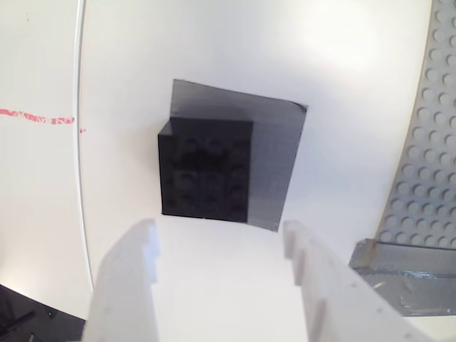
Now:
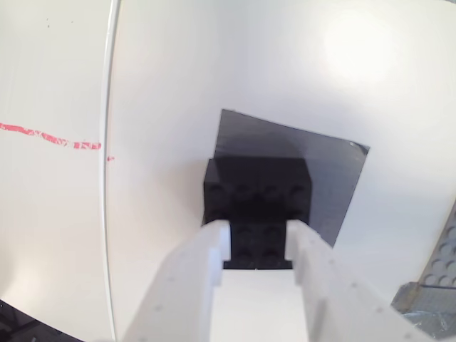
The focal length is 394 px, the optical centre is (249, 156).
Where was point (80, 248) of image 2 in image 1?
[60, 217]
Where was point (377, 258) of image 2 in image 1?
[329, 213]
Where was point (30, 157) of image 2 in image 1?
[14, 136]
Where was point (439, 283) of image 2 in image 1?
[396, 240]
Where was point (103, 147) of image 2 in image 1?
[76, 120]
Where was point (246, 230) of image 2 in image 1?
[195, 182]
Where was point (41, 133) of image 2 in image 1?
[24, 113]
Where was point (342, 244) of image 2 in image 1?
[293, 199]
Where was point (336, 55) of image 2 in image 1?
[271, 25]
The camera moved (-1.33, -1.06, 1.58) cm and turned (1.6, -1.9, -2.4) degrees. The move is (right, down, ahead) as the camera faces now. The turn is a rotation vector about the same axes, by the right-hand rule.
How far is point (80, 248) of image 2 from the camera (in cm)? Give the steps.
In image 1: (60, 217)
Lens distortion: too large to triangulate
Depth by eye ≈ 15.7 cm
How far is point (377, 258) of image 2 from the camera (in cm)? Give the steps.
In image 1: (329, 213)
Lens distortion: too large to triangulate
Depth by eye ≈ 14.3 cm
